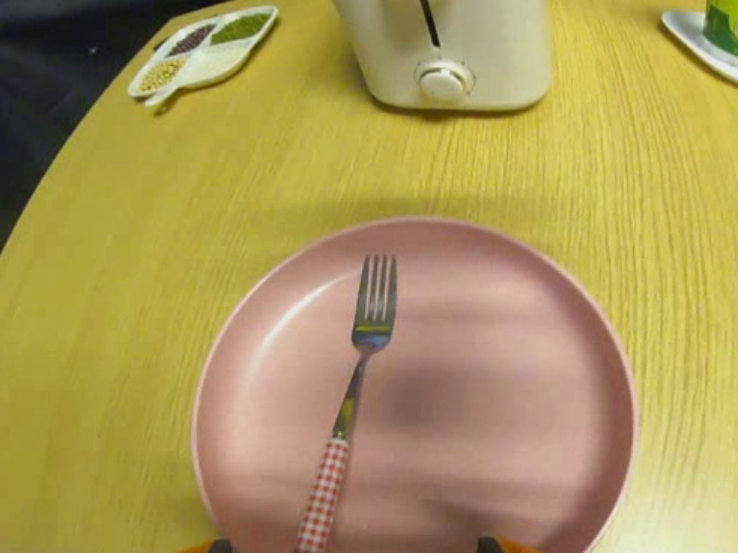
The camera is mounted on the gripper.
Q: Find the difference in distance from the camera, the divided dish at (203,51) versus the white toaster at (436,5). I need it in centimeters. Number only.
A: 23.0
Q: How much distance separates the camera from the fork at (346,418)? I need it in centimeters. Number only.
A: 21.7
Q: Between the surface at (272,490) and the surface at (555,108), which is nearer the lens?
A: surface at (272,490)
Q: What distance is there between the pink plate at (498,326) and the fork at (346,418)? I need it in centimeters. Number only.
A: 8.7
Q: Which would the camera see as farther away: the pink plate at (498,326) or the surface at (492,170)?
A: surface at (492,170)
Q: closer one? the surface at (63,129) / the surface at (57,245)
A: surface at (57,245)
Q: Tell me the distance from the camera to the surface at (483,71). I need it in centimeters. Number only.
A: 27.0
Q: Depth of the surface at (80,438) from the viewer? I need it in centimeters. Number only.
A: 26.3
